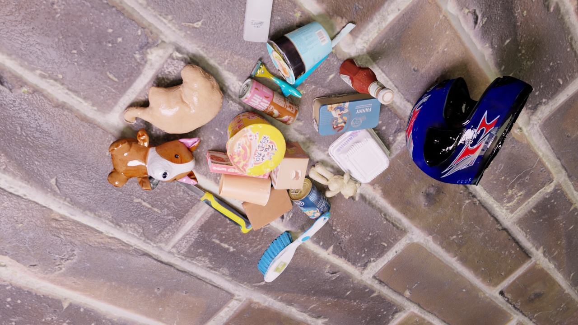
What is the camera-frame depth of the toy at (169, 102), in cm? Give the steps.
Edges: (130, 123), (209, 73)
Physical size across the line of sight ≈ 21.1 cm
Size in pixels = √((209 − 130)² + (123 − 73)²) = 93 px
Focal length ≈ 410 px
Depth = focal length × physical size ÷ size in pixels = 410 × 21.1 ÷ 93 = 93.0 cm
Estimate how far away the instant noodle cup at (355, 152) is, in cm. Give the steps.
Edges: (344, 133), (378, 175)
Physical size across the line of sight ≈ 15.3 cm
Size in pixels = √((378 − 344)² + (175 − 133)²) = 54 px
Depth = focal length × physical size ÷ size in pixels = 410 × 15.3 ÷ 54 = 116.2 cm
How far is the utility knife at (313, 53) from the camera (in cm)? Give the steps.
Edges: (290, 84), (352, 22)
Physical size across the line of sight ≈ 21.1 cm
Size in pixels = √((352 − 290)² + (84 − 22)²) = 88 px
Depth = focal length × physical size ÷ size in pixels = 410 × 21.1 ÷ 88 = 98.3 cm
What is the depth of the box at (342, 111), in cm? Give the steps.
Edges: (313, 117), (380, 108)
Physical size across the line of sight ≈ 17.7 cm
Size in pixels = √((380 − 313)² + (117 − 108)²) = 68 px
Depth = focal length × physical size ÷ size in pixels = 410 × 17.7 ÷ 68 = 106.7 cm
